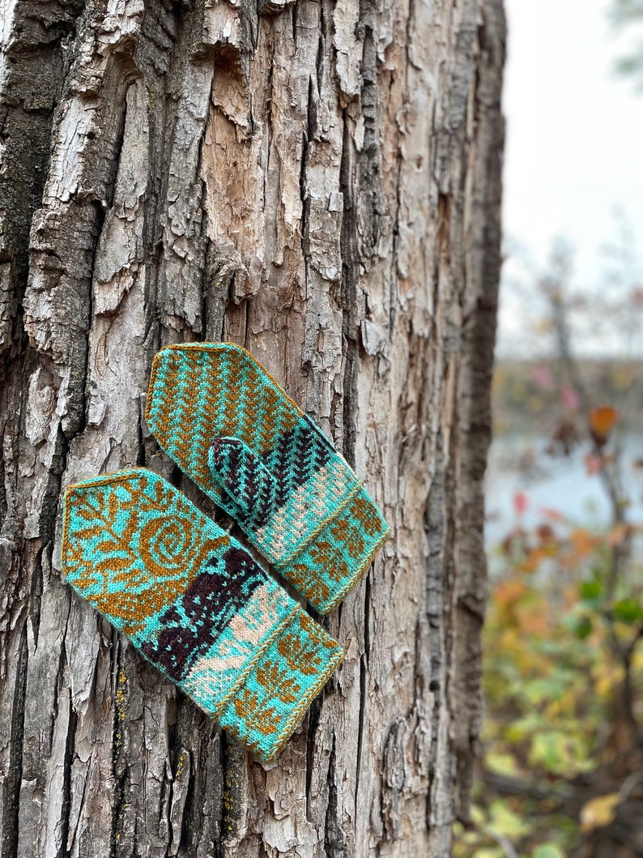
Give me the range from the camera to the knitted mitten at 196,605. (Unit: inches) 26.7 inches
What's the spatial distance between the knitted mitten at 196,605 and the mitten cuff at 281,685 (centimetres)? 9.1 centimetres
